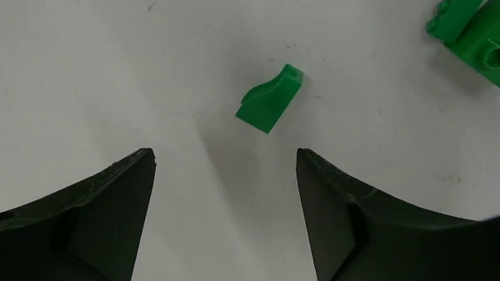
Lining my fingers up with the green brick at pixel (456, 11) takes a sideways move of 9.2 cm to the right.
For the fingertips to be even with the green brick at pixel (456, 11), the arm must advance 3.1 cm.
